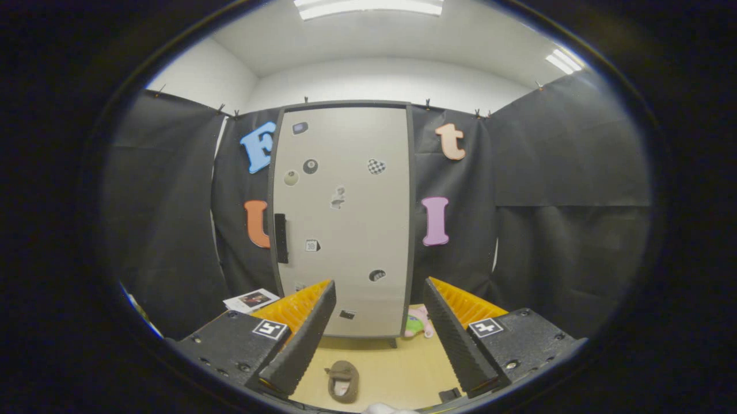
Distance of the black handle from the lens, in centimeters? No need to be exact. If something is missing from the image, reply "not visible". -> 52
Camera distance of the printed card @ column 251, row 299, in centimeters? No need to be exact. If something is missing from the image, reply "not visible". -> 69
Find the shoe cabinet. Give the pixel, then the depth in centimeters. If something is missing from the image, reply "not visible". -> column 345, row 218, 52 centimeters
